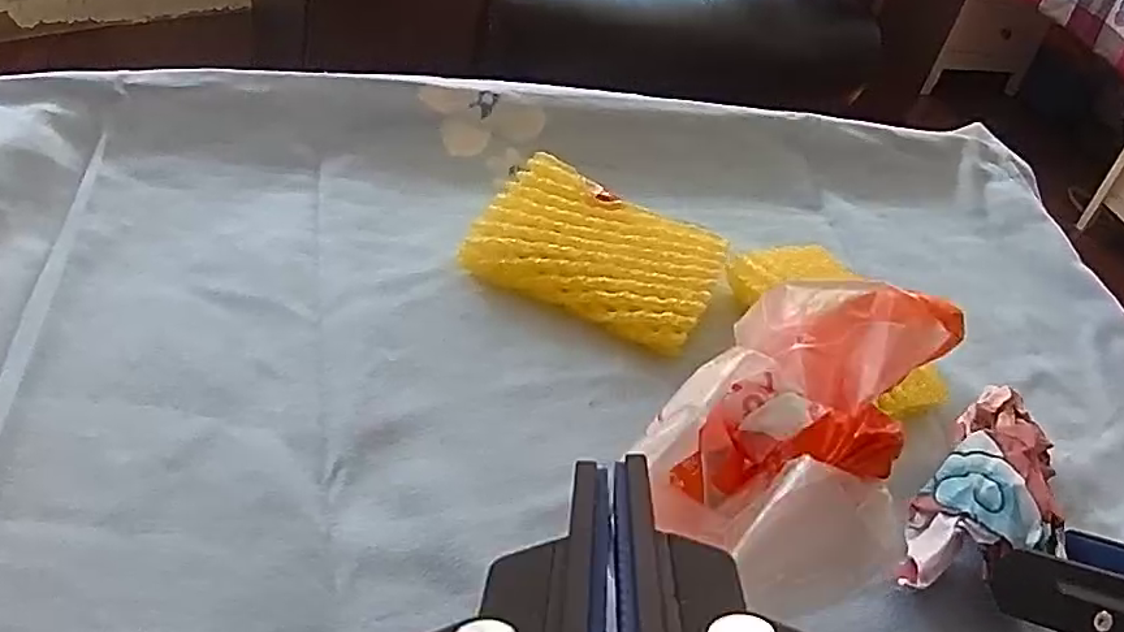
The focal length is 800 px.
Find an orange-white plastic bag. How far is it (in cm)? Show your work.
Position in the image: (773, 454)
Opposite edges: (669, 400), (891, 465)
Size in the image = sqrt((891 - 669)**2 + (465 - 400)**2) = 231 px
Actual size ~ 4.5 cm
Depth = focal length * actual size / size in the image = 800 * 4.5 / 231 = 15.6 cm
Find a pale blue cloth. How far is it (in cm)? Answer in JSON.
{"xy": [159, 407], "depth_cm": 19.1}
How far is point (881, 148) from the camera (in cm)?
37.7
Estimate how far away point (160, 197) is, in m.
0.246
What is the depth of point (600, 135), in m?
0.321
